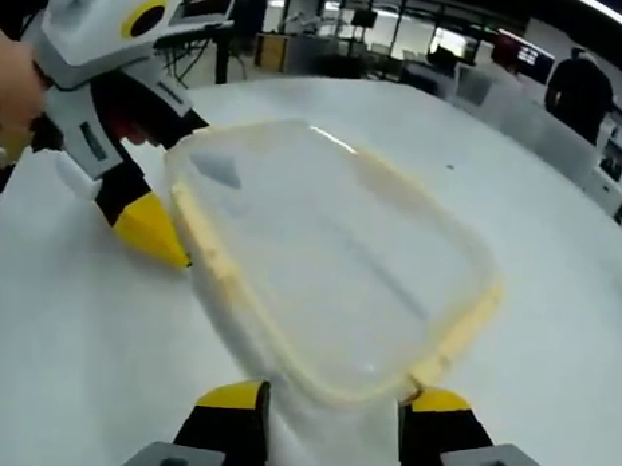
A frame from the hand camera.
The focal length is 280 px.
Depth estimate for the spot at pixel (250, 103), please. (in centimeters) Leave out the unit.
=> 45.2
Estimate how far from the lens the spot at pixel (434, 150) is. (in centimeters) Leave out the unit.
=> 40.5
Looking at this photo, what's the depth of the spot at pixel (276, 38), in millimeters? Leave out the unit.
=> 4075
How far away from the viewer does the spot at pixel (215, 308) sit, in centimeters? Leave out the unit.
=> 15.5
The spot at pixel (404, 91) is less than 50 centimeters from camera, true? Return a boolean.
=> false
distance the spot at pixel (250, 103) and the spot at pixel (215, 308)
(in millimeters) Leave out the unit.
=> 404
